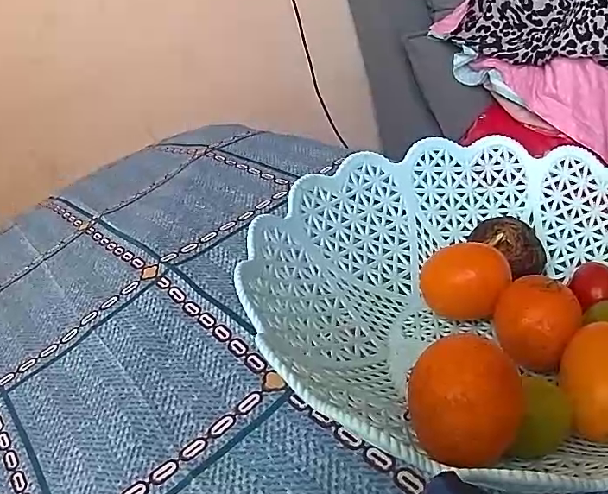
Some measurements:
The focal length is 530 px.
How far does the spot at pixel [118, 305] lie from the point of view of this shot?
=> 30.9 centimeters.
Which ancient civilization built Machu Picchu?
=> The Inca
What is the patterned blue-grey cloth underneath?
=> The pale blue basket
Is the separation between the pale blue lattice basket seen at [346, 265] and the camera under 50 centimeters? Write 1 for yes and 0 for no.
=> 1
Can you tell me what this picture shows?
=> A pale blue lattice basket holding orange, green, red and dark brown produce sits on a blue-grey patterned cloth, with a grey seat and some colourful fabric behind it.
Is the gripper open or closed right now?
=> I can't tell, because the gripper's jaws aren't clearly visible in the photo.
